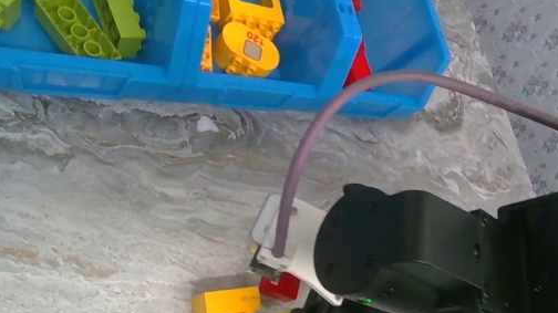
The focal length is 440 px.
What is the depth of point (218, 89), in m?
0.374
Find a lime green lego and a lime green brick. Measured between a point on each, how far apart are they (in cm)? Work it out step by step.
Lime green lego: at (120, 21), depth ≈ 35.8 cm
Lime green brick: at (63, 16), depth ≈ 35.0 cm
Gap across the image ≈ 4.3 cm
Depth gap = 35.8 − 35.0 = 0.8 cm
Total distance = √(gap across the image² + depth gap²) = √(4.3² + 0.8²) = 4.4 cm
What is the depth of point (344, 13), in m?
0.410
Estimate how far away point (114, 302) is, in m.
0.329
